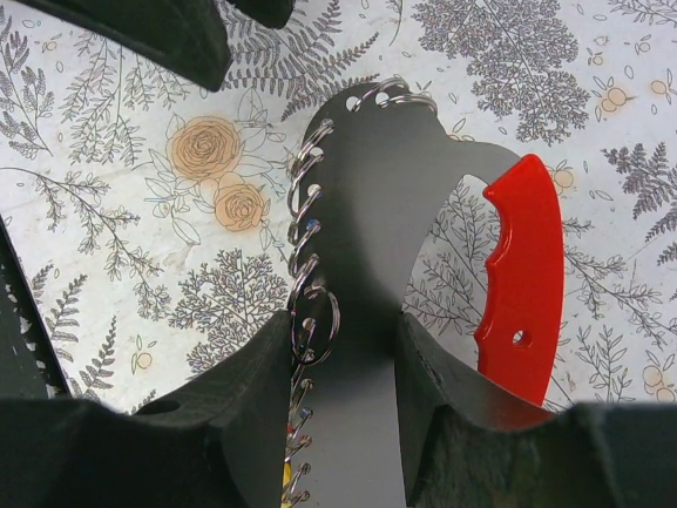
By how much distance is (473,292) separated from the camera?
0.224 metres

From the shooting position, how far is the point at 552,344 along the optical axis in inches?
5.89

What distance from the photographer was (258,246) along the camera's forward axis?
0.775ft

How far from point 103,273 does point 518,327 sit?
0.658 ft

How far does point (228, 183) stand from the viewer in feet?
0.810

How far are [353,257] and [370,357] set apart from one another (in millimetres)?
32

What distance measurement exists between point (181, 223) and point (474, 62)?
18.5 centimetres

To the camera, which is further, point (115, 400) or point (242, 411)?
point (115, 400)

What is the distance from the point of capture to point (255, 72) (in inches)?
10.44

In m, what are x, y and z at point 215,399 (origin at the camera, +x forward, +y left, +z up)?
(0.078, 0.021, -0.025)

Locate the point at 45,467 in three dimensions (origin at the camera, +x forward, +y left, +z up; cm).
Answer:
(3.2, 2.1, -1.5)

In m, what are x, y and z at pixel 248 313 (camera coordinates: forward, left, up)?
(0.227, 0.044, -0.030)

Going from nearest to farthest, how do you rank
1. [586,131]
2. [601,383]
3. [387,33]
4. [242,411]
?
[242,411] → [601,383] → [586,131] → [387,33]

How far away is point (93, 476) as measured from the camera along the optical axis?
0.037 metres

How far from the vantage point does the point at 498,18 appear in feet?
0.877

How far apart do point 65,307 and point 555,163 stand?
0.264 metres

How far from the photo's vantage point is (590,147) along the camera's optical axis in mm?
242

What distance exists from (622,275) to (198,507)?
0.750ft

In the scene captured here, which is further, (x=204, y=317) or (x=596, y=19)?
(x=596, y=19)

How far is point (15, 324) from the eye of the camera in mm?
231

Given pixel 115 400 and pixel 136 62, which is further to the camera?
pixel 136 62

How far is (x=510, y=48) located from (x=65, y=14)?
23.1cm

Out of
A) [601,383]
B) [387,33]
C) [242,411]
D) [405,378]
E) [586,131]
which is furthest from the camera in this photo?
[387,33]
